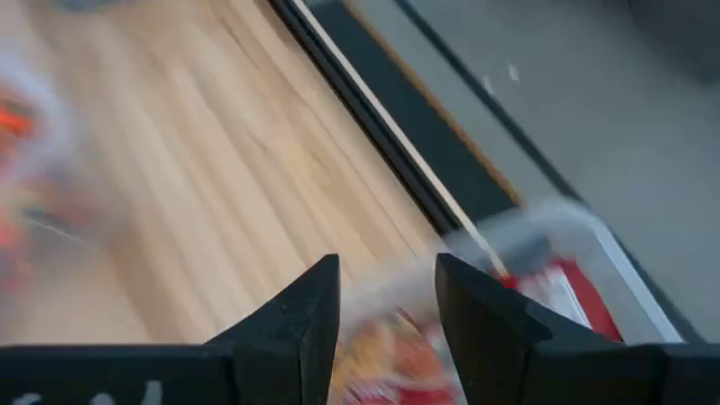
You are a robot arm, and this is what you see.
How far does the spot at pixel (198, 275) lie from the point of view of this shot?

0.326 metres

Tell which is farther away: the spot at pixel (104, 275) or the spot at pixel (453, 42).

the spot at pixel (453, 42)

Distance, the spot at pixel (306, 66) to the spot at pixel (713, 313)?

1.796 metres

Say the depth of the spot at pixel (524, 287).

0.245 metres

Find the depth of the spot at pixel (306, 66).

0.444 metres

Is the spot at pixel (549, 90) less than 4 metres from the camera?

yes

